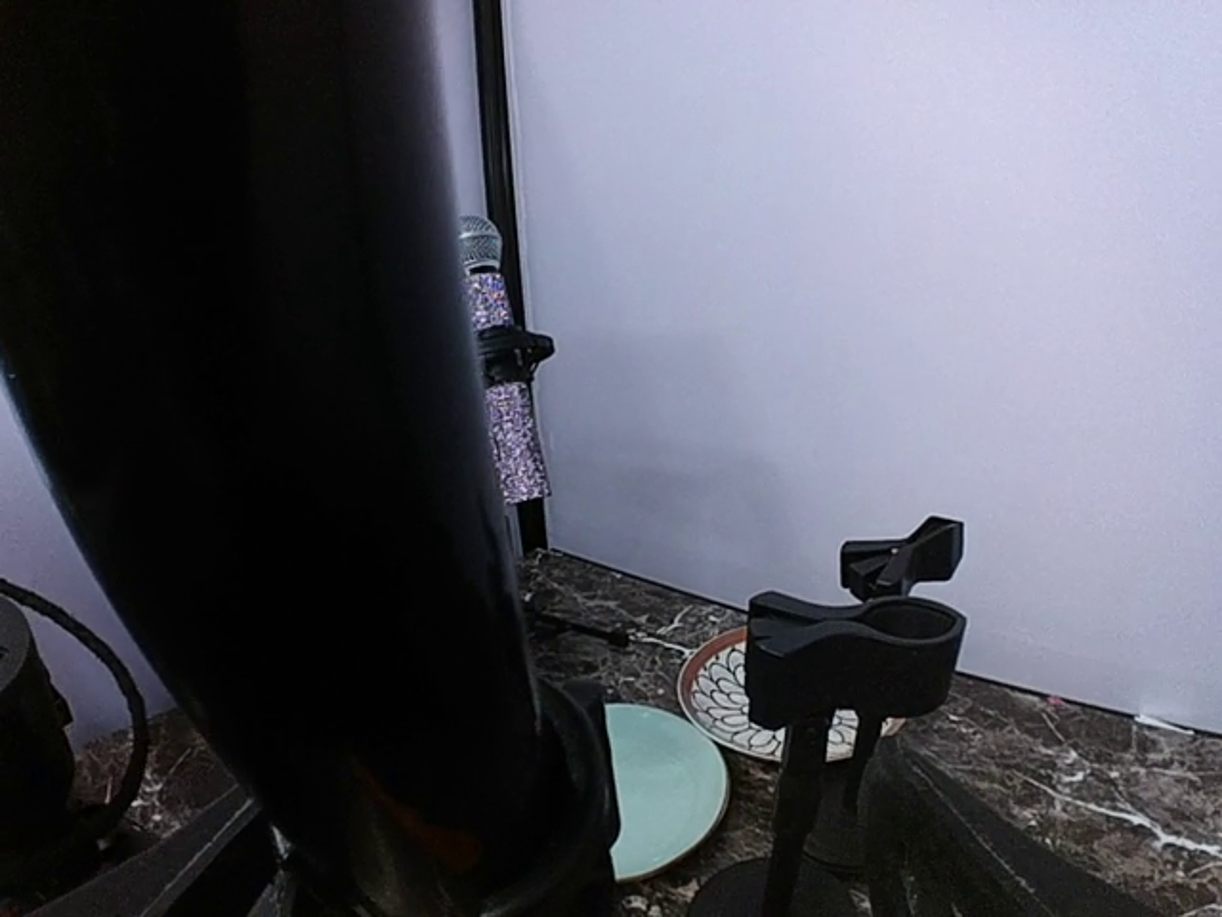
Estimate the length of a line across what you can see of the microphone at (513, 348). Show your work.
Physical size ~ 22.3 cm
Edge pixels: (493, 225), (539, 498)
Size in the image = sqrt((539 - 493)**2 + (498 - 225)**2) = 277 px
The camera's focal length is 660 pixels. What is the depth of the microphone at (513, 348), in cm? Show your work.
Distance from the camera = focal length * physical size / size in the image = 660 * 22.3 / 277 = 53.1 cm
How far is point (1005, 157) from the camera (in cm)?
43.8
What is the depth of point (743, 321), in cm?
66.6
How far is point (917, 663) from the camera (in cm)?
23.7
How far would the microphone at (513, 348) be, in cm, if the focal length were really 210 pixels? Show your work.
Distance from the camera = focal length * physical size / size in the image = 210 * 22.3 / 277 = 16.9 cm
